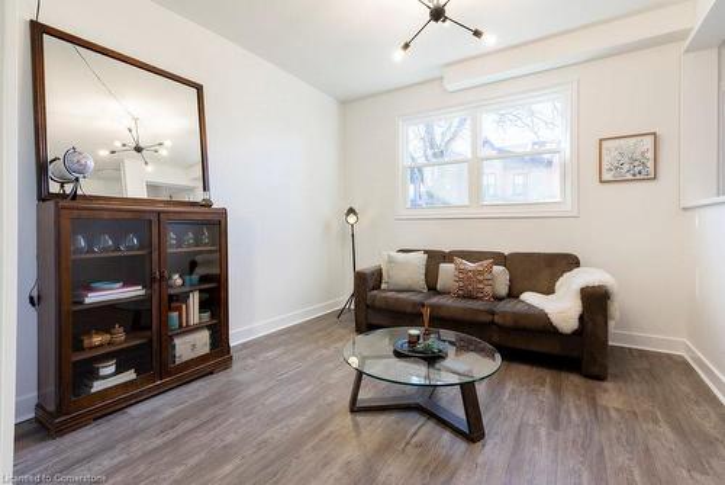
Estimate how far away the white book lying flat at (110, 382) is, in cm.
201.9
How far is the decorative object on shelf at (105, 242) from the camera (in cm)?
207.8
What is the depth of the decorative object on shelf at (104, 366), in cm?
203.1
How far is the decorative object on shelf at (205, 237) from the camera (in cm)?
265.1
